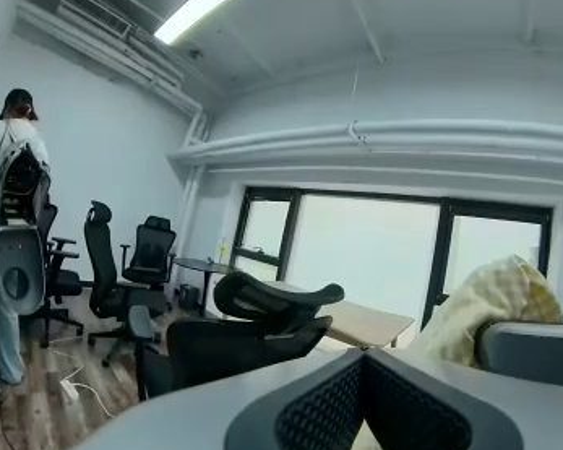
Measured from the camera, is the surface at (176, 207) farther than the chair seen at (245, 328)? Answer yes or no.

Yes

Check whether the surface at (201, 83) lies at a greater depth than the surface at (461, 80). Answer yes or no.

Yes

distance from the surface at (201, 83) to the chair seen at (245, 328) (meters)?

4.25 m

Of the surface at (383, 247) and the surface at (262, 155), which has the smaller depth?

The surface at (383, 247)

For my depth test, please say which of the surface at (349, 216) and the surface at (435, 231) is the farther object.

The surface at (349, 216)

